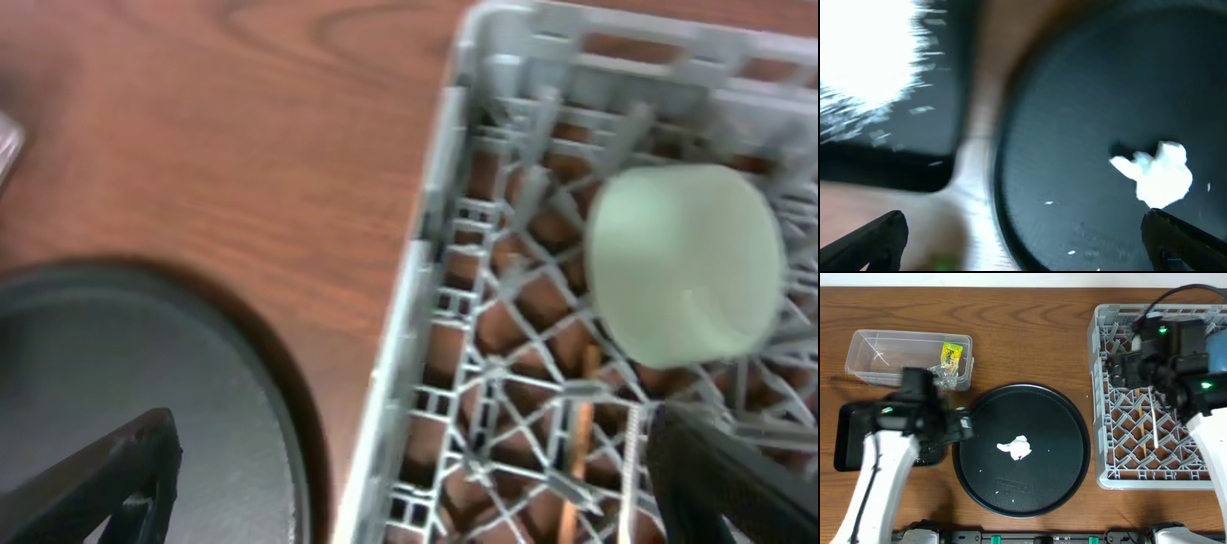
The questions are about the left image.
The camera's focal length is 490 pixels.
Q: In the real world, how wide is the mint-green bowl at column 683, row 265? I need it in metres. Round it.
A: 0.11
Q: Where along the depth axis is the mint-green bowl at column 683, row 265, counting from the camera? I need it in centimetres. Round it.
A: 23
